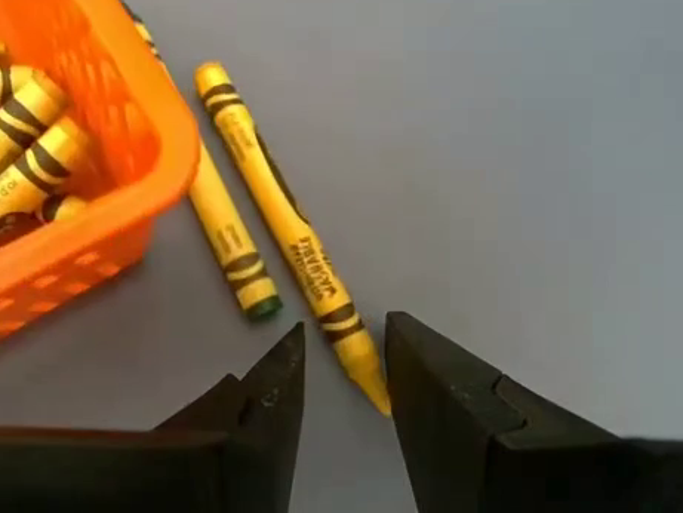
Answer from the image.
The yellow crayon seen at column 322, row 285 and the orange tray seen at column 104, row 74 sit about 6.1 centimeters from each other.
The yellow crayon seen at column 322, row 285 appears at a camera distance of 10.8 centimeters.
